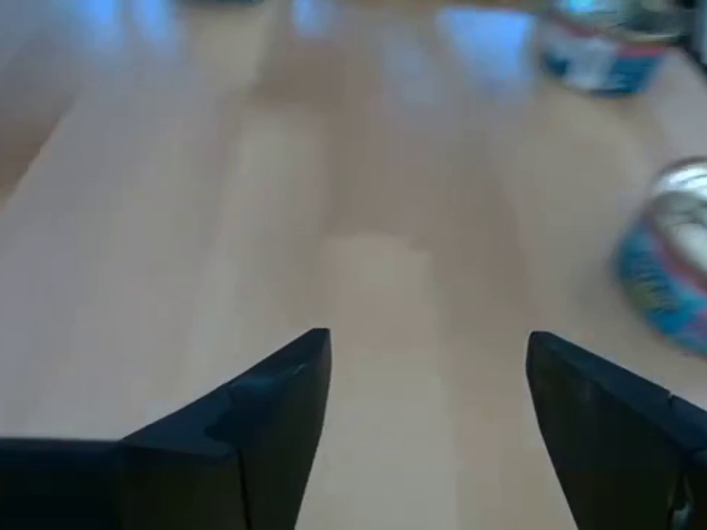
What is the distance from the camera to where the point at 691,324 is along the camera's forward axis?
17.9 cm

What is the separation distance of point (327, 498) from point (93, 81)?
0.259 metres

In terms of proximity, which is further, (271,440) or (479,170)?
(479,170)

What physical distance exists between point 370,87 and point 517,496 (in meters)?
0.236

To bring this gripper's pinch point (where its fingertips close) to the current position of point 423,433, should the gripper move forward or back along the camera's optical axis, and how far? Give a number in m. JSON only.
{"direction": "forward", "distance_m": 0.052}

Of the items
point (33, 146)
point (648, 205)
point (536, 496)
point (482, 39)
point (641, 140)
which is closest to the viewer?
point (536, 496)

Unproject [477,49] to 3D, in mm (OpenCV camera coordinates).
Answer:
(88, -152, 331)

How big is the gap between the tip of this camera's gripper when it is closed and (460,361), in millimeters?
75

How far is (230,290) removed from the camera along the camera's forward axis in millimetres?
193

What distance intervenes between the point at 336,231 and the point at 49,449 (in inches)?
7.16

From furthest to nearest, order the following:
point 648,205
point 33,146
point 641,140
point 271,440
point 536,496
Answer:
point 641,140
point 33,146
point 648,205
point 536,496
point 271,440

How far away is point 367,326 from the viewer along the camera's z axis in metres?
0.186

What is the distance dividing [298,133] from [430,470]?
0.596ft

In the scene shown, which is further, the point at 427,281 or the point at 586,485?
the point at 427,281

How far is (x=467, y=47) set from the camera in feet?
1.087

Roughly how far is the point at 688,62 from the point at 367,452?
378 mm

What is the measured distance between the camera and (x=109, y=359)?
17.3 centimetres

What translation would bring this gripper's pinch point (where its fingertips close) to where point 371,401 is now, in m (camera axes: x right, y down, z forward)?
(-0.011, 0.028, 0.058)

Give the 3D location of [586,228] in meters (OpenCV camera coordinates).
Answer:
(0.114, -0.018, 0.226)

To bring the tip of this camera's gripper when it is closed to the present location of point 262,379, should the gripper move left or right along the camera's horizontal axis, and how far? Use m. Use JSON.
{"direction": "left", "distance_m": 0.032}

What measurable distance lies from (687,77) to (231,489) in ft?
1.337

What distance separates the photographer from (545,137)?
270 mm

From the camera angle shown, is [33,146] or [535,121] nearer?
[33,146]

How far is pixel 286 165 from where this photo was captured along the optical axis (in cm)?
24.2

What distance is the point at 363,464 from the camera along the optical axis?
0.153 metres

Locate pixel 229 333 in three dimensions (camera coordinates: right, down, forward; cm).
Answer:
(-4.6, 2.6, 18.1)

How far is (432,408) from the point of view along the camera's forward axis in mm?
166
